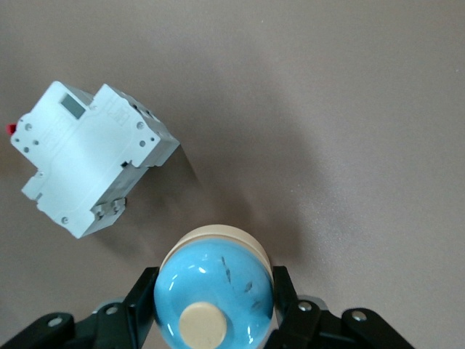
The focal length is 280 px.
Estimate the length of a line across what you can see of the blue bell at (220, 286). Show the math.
Actual size ≈ 5.6 cm
Edge pixels: (155, 286), (273, 286)
Size in pixels = 273 - 155 = 118 px
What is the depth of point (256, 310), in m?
0.123
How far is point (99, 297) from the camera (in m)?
0.189
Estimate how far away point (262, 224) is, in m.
0.175
